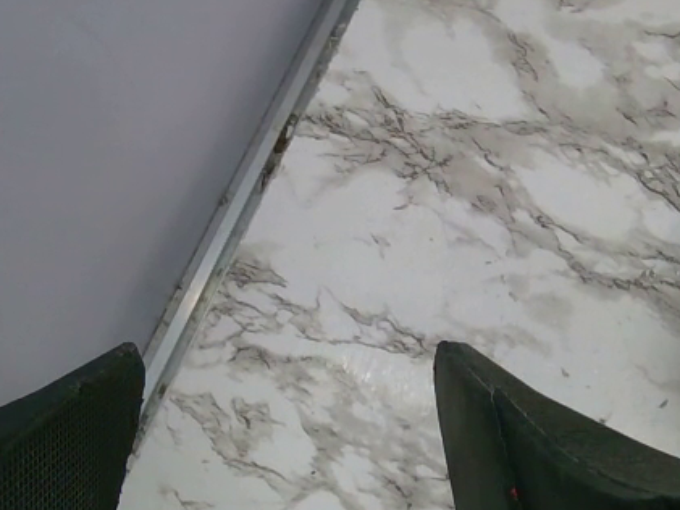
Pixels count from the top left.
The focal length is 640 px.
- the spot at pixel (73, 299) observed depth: 0.327 m.
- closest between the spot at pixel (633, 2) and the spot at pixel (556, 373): The spot at pixel (556, 373).
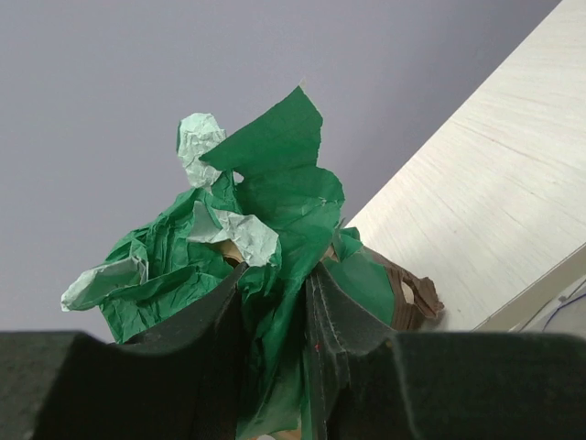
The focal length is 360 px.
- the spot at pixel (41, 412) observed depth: 0.029 m.
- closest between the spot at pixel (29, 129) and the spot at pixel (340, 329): The spot at pixel (340, 329).
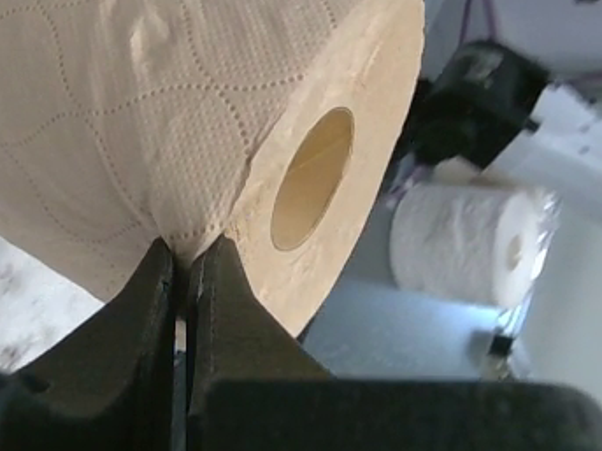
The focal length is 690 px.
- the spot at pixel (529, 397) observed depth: 0.036 m.
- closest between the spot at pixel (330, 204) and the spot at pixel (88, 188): The spot at pixel (88, 188).
